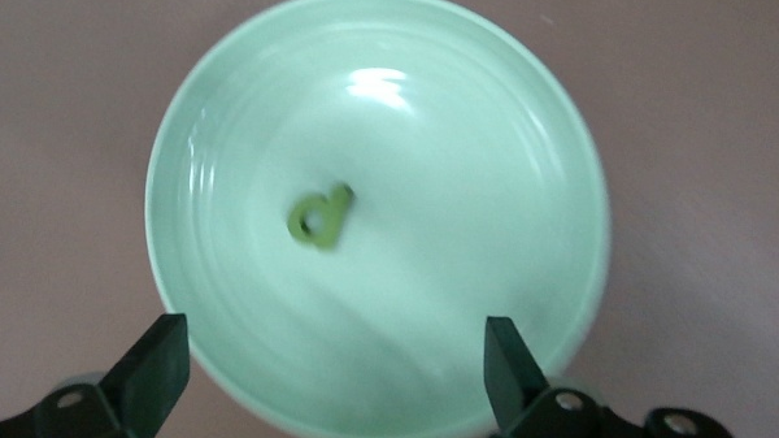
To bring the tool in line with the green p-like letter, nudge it left.
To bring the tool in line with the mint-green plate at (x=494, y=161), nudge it right.
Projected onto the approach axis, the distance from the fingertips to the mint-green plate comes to 6.3 cm.
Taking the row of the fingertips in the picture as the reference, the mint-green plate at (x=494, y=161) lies above it.
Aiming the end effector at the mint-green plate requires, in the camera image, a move up.
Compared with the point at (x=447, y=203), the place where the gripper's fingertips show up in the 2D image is lower.
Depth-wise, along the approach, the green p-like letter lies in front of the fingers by 7.3 cm.
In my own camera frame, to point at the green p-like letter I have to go up.
